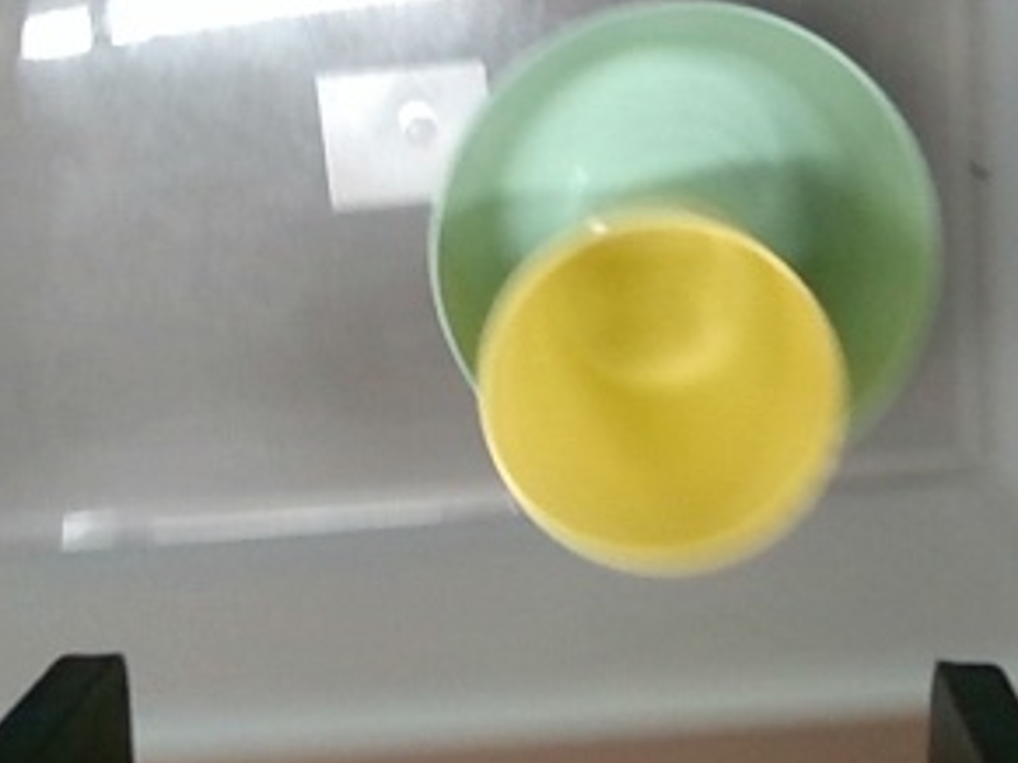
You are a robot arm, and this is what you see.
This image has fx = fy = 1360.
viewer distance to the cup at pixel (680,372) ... 0.331 m
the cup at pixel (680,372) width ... 0.126 m
